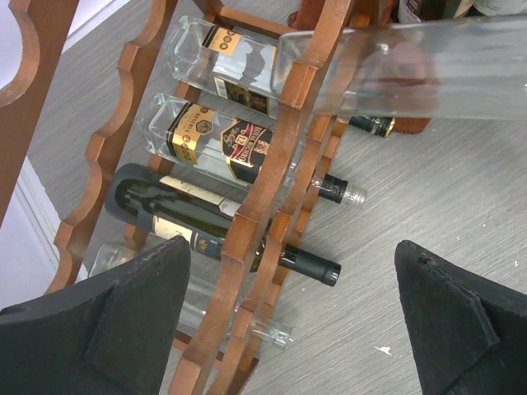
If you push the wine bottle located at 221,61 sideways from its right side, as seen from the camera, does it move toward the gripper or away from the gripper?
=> away from the gripper
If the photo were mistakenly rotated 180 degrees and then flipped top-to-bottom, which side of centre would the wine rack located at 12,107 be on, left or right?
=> right
